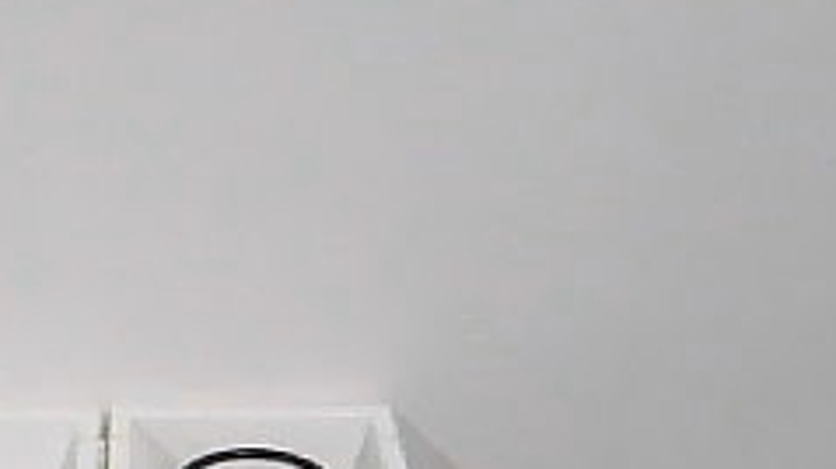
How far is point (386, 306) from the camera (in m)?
0.921
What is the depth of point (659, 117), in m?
0.878
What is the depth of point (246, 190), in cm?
89.3
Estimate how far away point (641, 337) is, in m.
0.923
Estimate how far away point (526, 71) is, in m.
0.870
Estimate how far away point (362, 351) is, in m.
0.927
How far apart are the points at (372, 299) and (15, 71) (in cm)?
22.3
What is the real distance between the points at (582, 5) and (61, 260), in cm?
29.4
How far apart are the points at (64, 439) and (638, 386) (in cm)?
31.3
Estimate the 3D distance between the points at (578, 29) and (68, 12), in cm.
25.5
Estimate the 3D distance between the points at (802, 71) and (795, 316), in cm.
13.5
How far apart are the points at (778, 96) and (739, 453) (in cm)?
20.2
